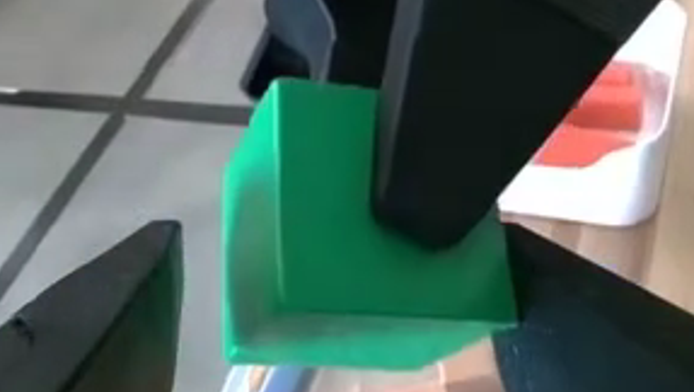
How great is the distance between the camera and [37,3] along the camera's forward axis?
3.08 metres

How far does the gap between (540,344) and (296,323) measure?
1.12 inches

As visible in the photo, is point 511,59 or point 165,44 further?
point 165,44

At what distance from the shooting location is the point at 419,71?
3.75 inches

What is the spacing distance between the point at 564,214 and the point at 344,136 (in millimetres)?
458

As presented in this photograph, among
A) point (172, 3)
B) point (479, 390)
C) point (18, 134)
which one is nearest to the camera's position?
point (479, 390)

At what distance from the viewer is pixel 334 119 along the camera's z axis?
100 mm

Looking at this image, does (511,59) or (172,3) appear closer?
(511,59)

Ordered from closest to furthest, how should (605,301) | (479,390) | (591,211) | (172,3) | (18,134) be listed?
(605,301)
(479,390)
(591,211)
(18,134)
(172,3)

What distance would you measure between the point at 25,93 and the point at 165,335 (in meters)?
2.79

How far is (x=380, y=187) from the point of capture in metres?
0.10

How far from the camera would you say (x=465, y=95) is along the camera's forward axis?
0.316ft

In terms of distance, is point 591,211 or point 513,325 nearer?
point 513,325

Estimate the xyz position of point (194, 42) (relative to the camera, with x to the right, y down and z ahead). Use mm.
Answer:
(-507, -510, 2536)

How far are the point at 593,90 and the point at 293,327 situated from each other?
1.664ft

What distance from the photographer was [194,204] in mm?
1999

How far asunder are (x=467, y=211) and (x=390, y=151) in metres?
0.01

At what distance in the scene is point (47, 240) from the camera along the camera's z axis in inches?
81.70

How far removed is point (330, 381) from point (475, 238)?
419 millimetres

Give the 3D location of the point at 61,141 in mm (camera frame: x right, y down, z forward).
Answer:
(-891, -169, 2370)

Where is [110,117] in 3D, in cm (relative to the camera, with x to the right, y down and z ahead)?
(-74.3, -24.6, 238.8)

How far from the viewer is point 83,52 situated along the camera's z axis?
2.71 meters

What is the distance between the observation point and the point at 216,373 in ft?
5.31
